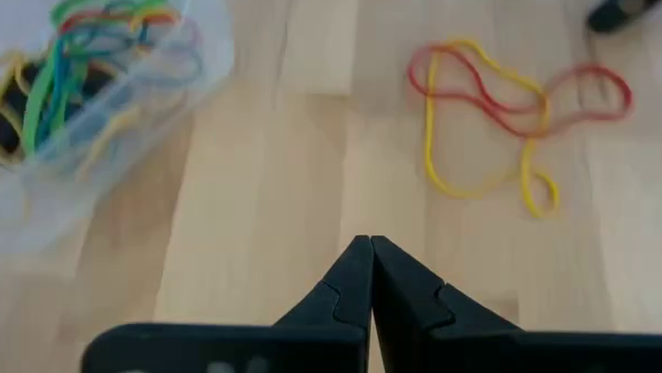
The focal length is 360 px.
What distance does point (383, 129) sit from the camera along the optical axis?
21.6cm

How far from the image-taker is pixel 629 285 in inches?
7.35

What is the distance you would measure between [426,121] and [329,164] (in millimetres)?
64

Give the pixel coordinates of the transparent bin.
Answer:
(73, 92)

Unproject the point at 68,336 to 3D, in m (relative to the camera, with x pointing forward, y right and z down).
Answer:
(0.180, -0.135, 0.077)

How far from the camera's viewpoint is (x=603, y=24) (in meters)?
0.234

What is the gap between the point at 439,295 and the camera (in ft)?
0.223

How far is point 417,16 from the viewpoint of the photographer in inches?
9.51

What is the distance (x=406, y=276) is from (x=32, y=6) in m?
0.316

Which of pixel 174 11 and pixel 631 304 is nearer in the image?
pixel 631 304

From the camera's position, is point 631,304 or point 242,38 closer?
point 631,304

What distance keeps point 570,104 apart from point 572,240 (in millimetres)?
84

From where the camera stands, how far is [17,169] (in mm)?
193

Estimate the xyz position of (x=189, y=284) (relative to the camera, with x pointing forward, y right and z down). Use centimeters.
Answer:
(18.8, -7.5, 5.2)

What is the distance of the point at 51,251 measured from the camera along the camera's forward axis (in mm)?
193

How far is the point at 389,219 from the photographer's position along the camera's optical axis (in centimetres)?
19.8

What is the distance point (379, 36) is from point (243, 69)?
0.300ft

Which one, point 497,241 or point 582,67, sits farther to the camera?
point 582,67
